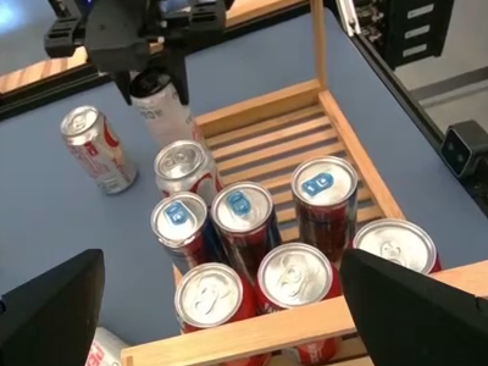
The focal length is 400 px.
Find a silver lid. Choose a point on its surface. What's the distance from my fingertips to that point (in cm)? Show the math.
Where the fingertips would meet: at (222, 266), depth ≈ 11.0 cm
Silver lid: at (208, 299), depth ≈ 30.1 cm
Ahead = object depth - fingertip depth = 30.1 - 11.0 = 19.1 cm
Right of the fingertips ≈ 0.7 cm
Down from the fingertips ≈ 5.8 cm
Total distance = √(ahead² + right² + down²) = √(19.1² + 0.7² + 5.8²) = 20.0 cm
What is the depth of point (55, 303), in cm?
7.6
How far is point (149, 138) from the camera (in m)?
0.654
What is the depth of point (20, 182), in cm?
68.3
